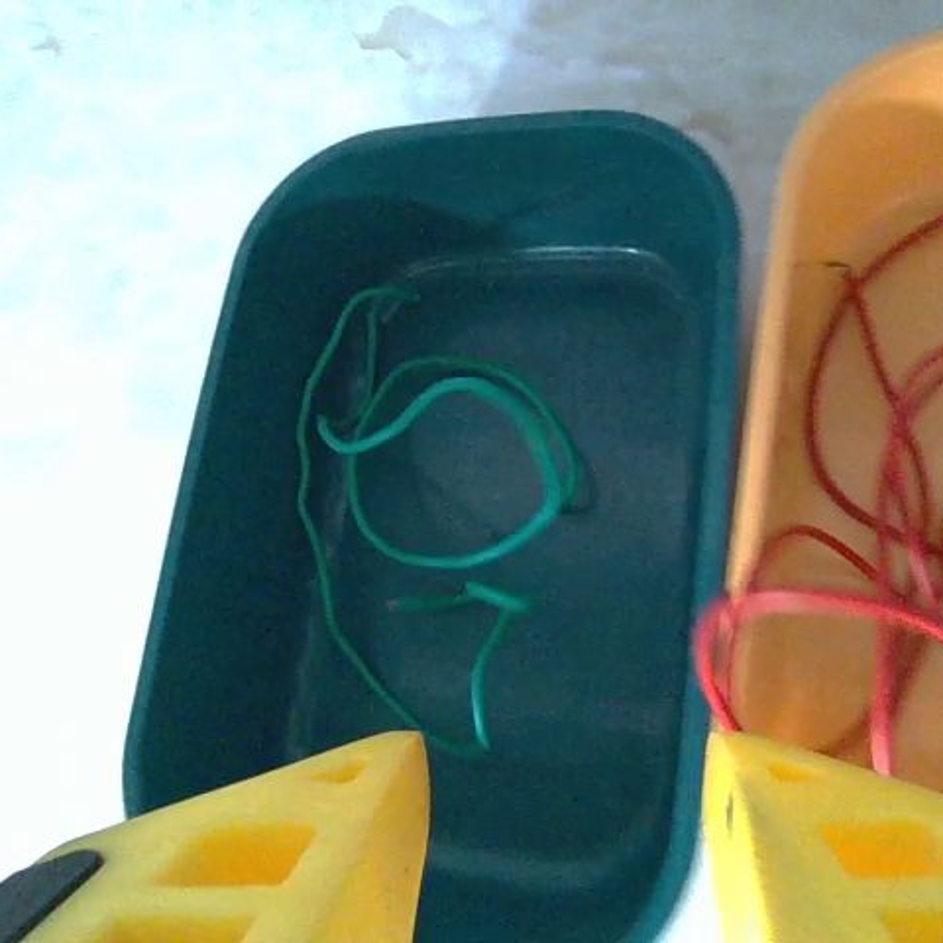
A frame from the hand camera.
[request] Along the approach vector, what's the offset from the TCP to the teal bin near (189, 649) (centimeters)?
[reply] 11.7 cm from the fingertips.
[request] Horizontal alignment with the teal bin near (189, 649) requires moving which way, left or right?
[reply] Hmm, left.
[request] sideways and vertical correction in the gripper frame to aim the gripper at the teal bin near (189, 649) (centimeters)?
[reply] It's 11.2 cm left and 7.4 cm down.
